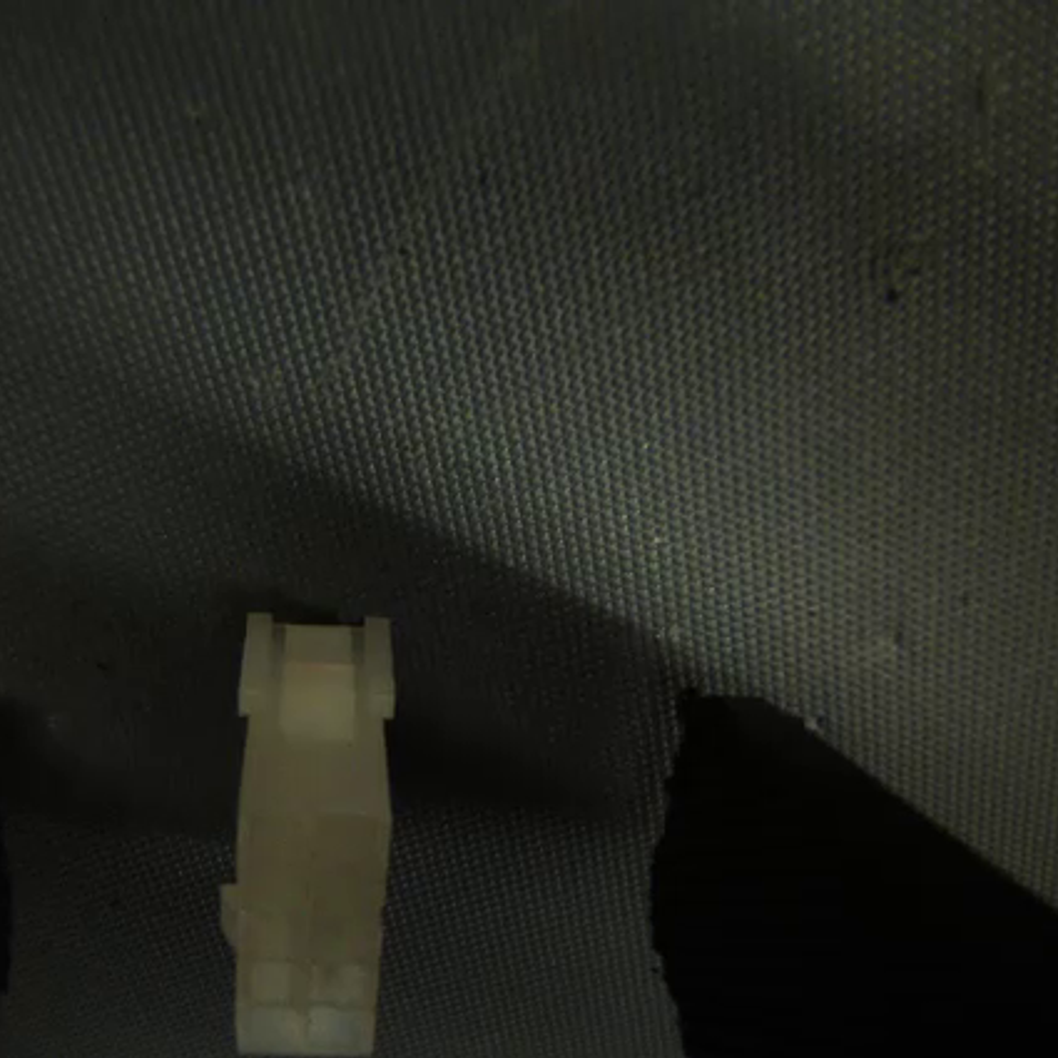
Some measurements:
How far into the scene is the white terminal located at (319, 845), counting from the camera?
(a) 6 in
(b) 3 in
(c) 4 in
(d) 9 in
(c) 4 in
